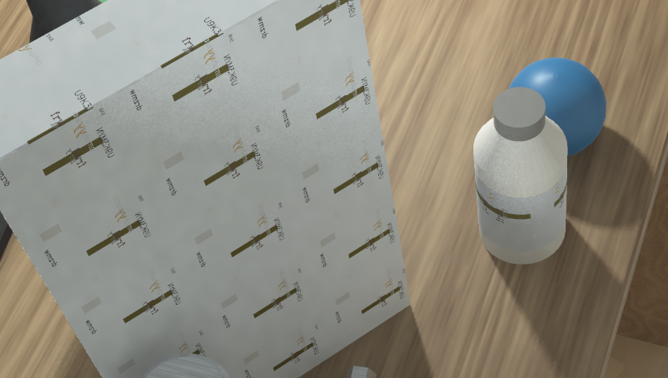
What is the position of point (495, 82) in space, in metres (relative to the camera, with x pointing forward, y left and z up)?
(0.912, -0.115, 0.076)

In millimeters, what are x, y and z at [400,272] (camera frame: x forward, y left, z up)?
(780, -41, -51)

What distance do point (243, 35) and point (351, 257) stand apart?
0.211 m

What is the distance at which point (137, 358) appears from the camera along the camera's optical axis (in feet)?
2.235

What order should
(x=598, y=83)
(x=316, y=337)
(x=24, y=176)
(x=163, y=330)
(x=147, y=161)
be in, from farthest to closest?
(x=598, y=83) → (x=316, y=337) → (x=163, y=330) → (x=147, y=161) → (x=24, y=176)

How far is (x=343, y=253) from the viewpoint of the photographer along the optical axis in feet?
2.389

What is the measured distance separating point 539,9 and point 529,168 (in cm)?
23.7

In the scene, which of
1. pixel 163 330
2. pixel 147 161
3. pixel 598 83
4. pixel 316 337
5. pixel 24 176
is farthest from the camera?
pixel 598 83

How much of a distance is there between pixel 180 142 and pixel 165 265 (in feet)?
0.271

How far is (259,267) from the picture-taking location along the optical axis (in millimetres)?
689

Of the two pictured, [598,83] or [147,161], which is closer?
[147,161]

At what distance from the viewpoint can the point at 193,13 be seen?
0.562 meters

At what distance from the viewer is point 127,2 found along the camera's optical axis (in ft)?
1.874

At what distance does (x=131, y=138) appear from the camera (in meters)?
0.565

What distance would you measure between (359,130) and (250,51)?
0.105 meters

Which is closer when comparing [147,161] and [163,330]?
[147,161]

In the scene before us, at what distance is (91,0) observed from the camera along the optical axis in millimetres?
674

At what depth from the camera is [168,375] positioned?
2.152 feet

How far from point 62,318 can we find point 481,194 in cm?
28.9

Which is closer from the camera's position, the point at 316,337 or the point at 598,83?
the point at 316,337

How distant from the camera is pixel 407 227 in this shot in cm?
85.0

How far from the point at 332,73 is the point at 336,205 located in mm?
100

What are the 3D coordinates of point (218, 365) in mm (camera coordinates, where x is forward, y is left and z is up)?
(659, 60, -91)
